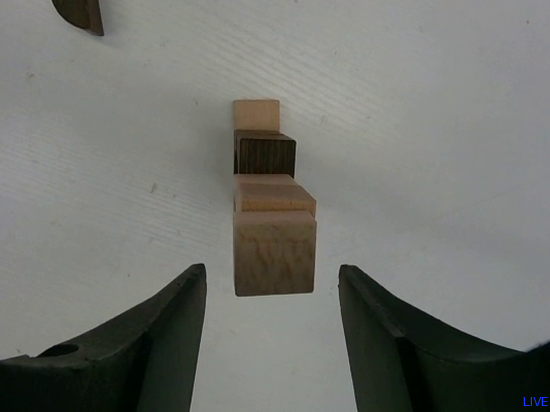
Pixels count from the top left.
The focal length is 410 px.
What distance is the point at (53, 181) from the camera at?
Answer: 27.0cm
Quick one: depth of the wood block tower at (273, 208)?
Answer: 15.7cm
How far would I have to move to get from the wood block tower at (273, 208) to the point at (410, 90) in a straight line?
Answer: 18.3cm
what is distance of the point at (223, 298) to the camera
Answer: 30.9cm
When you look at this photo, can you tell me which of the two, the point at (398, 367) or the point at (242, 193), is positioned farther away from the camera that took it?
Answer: the point at (242, 193)
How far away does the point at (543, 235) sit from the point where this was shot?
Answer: 33.5cm
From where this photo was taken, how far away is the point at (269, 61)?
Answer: 27.0cm
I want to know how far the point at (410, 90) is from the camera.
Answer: 28.8cm
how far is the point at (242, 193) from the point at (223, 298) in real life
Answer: 16.9cm
